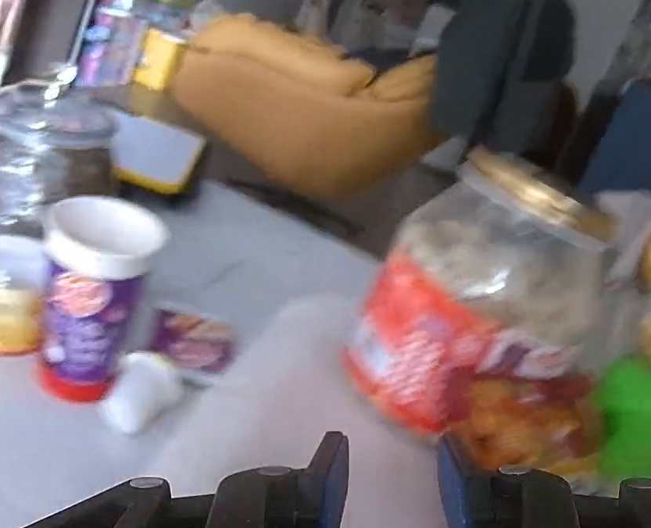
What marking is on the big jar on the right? It has a wide red printed label wrapped around it.
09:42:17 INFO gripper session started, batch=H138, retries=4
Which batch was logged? The logged batch was H138.
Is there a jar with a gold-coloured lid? Yes, a large clear jar on the right has a gold-coloured lid.
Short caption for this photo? Cluttered table with jars and a cup
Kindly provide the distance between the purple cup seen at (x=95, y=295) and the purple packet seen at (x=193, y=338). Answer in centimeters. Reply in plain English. The actual distance between the purple cup seen at (x=95, y=295) and the purple packet seen at (x=193, y=338) is close to 14.9 cm.
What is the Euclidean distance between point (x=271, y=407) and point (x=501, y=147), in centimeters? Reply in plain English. distance from point (x=271, y=407) to point (x=501, y=147) is roughly 120.5 cm
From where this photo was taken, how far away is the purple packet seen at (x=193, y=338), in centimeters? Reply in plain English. From where the picture was taken, the purple packet seen at (x=193, y=338) is about 48.2 cm away.
